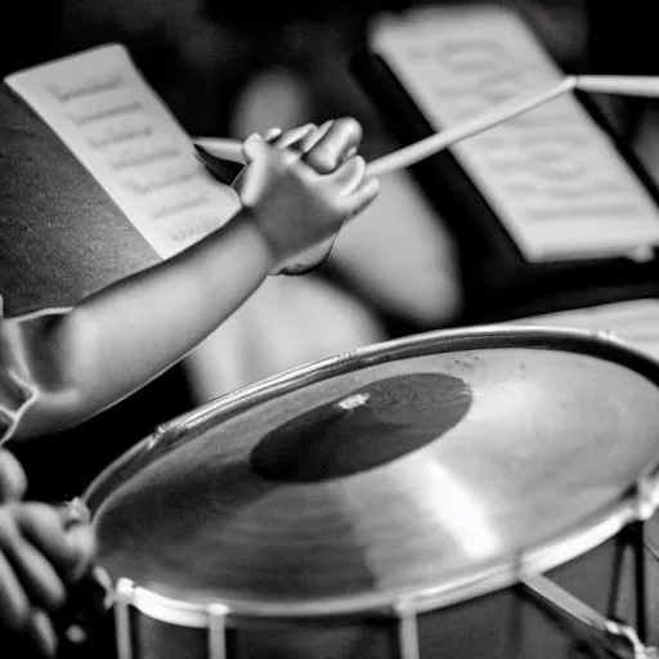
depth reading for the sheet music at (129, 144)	1.56 m
